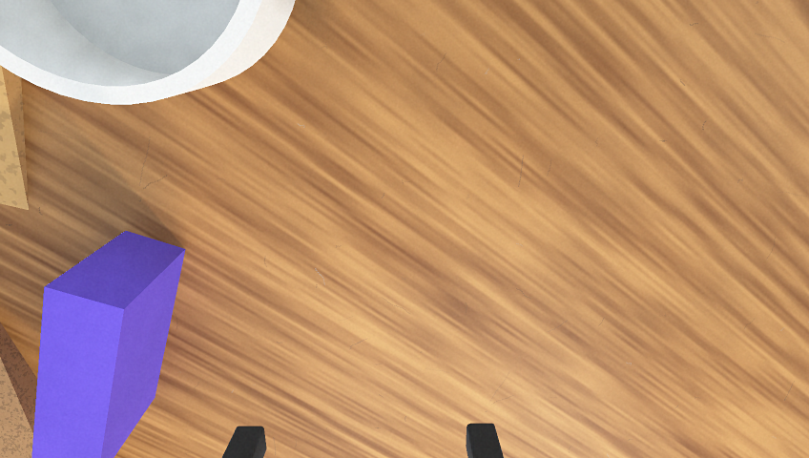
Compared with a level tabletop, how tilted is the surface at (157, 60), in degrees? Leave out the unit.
0

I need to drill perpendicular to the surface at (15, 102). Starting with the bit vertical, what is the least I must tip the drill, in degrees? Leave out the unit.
90

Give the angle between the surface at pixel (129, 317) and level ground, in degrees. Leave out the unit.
90

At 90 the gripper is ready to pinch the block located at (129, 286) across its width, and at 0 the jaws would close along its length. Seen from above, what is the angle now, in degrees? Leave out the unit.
69

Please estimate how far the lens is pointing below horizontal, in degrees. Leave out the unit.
67

